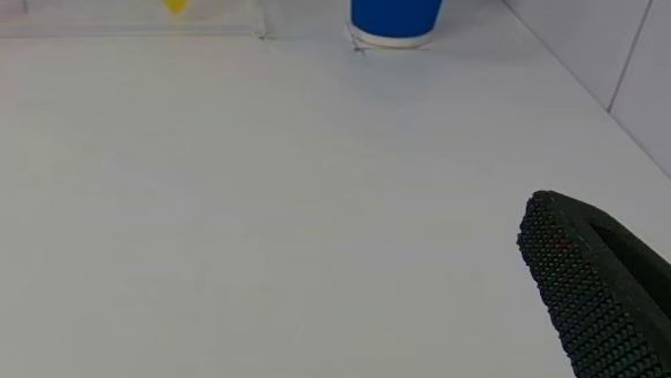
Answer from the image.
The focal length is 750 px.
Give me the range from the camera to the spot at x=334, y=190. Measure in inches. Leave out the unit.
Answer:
15.3
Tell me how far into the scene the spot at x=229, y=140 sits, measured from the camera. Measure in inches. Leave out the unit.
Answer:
16.5
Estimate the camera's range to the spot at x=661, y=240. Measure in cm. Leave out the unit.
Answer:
38.3
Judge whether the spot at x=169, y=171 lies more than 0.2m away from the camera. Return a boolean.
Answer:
true
